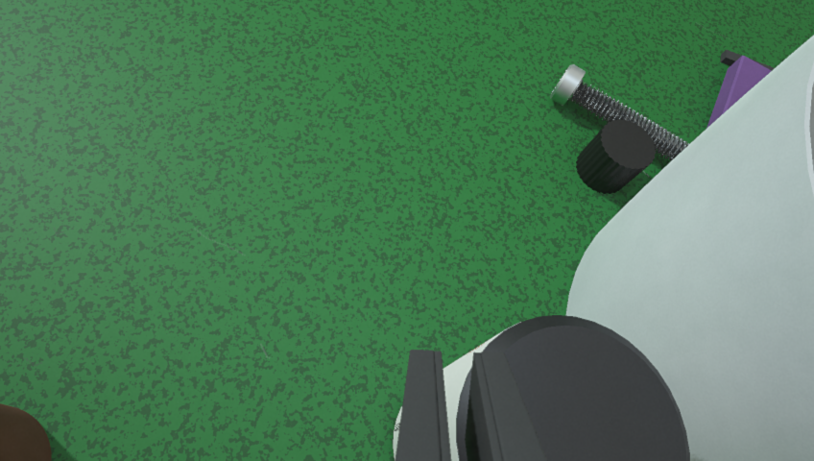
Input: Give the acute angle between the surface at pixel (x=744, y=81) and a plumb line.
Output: ~90 deg
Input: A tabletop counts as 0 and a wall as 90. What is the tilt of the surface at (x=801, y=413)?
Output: ~88 deg
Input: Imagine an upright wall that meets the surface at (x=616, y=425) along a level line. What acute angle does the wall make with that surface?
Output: ~90 deg
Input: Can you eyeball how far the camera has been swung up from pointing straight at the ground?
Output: ~25 deg
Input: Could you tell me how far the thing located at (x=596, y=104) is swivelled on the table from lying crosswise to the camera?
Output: ~32 deg
